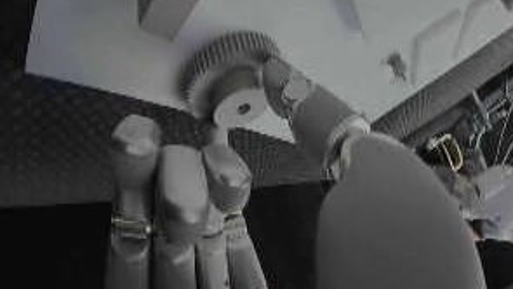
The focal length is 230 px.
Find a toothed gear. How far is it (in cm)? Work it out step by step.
Position in the image: (230, 51)
Edge pixels: (186, 100), (261, 33)
Size in pixels = sqrt((261 - 186)**2 + (100 - 33)**2) = 101 px
Physical size ~ 4.9 cm
Depth = focal length * physical size / size in pixels = 230 * 4.9 / 101 = 11.2 cm
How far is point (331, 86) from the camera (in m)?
0.20
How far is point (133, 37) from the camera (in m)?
0.09
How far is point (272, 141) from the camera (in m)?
0.27
